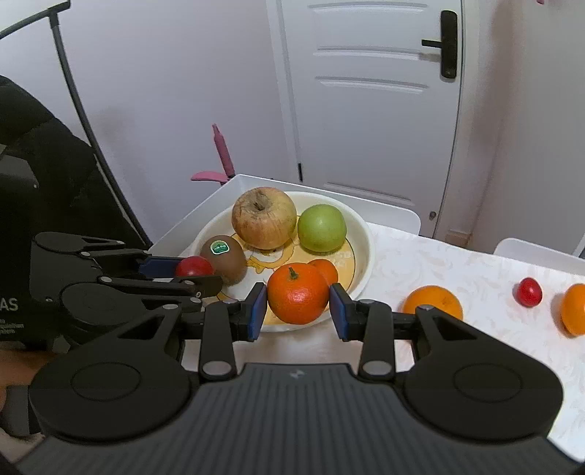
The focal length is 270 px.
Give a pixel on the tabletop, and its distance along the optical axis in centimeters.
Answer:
(457, 263), 27.3 centimeters

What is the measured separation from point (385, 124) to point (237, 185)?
2.929 feet

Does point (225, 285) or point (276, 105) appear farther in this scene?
point (276, 105)

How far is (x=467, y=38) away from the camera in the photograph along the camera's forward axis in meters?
0.655

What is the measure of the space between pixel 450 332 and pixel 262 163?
4.033 feet

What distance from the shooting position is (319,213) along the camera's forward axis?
0.286m

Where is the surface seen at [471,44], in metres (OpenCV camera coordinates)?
(0.629, -0.651, 0.659)

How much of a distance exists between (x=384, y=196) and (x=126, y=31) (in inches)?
49.98

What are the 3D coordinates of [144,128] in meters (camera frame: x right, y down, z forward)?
(-0.436, -0.282, 0.664)

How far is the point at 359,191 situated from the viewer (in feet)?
4.459

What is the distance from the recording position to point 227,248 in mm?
274

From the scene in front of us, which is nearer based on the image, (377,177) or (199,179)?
(199,179)

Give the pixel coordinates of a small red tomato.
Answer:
(529, 291)

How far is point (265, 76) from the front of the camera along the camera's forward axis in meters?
1.071

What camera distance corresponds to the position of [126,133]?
0.615 meters

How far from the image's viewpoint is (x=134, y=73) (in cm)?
56.5

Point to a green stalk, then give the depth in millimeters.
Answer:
(294, 274), 137 millimeters

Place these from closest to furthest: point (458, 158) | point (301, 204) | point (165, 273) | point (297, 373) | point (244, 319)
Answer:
point (297, 373)
point (244, 319)
point (165, 273)
point (301, 204)
point (458, 158)

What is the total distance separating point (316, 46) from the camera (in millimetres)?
974

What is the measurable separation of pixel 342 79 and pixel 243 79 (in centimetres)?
41.2
